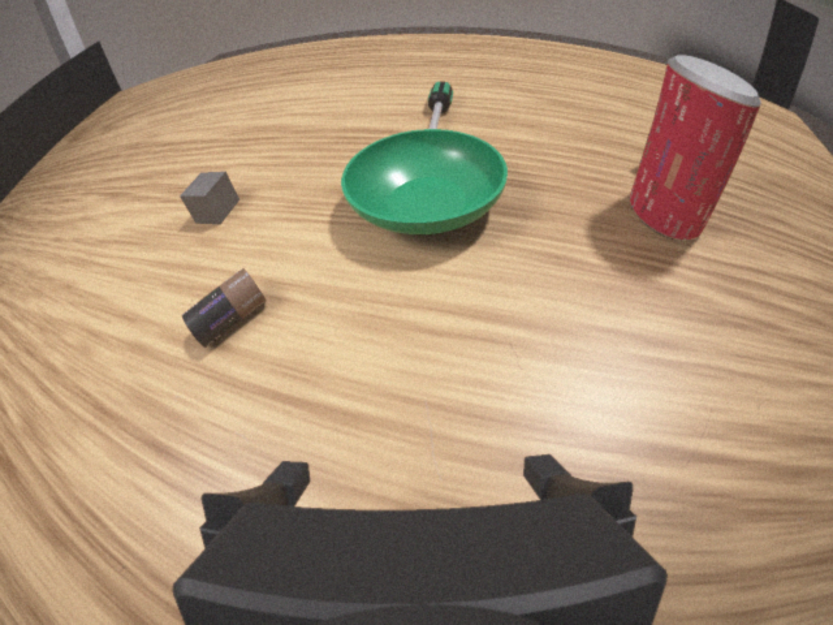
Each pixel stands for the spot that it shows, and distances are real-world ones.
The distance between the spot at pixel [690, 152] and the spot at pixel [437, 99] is 24.7 centimetres.
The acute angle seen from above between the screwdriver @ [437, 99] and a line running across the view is 82 deg.
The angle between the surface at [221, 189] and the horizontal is 89 deg.
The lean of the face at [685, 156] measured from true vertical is 0 deg.
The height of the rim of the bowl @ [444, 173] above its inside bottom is 2.8 centimetres.
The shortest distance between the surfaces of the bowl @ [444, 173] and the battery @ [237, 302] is 7.7 centimetres.
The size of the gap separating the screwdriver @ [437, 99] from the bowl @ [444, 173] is 2.4 centimetres.
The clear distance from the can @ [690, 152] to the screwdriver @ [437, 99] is 16.9 centimetres.
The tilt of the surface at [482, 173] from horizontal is 41 deg.
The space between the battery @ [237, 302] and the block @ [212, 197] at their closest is 9.1 centimetres.
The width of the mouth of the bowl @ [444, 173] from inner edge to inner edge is 10.8 centimetres.
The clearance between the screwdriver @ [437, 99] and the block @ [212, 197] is 17.3 centimetres.
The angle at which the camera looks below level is 55 deg.
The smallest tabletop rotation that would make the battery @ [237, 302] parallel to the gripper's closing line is 41 deg.
